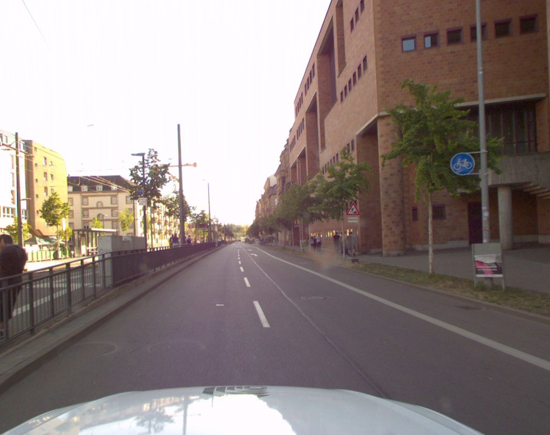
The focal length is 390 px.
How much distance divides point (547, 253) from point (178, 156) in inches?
856

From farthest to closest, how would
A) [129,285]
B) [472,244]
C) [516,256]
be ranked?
[472,244] → [516,256] → [129,285]

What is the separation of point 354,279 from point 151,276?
7438mm

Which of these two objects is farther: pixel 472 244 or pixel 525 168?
pixel 472 244

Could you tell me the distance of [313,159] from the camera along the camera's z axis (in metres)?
50.1

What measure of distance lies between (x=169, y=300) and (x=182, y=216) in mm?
18461

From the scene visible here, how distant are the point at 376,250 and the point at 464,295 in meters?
18.8

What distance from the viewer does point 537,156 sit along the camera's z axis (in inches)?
853

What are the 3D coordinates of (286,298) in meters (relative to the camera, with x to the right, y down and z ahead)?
(0.22, 2.11, 10.37)

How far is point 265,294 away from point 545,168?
703 inches

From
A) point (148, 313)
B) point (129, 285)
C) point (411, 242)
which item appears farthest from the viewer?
point (411, 242)

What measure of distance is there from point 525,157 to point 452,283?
12.6 m

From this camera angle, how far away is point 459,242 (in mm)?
27110

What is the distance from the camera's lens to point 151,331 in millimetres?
6586

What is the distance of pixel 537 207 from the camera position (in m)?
26.6

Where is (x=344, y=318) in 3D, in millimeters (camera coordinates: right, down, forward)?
(1276, 1933, 7702)

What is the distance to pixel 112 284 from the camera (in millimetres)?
9518

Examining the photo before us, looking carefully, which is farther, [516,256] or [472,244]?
[472,244]

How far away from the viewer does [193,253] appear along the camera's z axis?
30.4 meters

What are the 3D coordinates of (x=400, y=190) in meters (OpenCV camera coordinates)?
(7.26, -1.53, 24.65)

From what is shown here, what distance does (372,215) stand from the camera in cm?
2906

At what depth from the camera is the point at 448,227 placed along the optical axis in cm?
2729

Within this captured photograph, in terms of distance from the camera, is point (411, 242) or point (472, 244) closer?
point (472, 244)
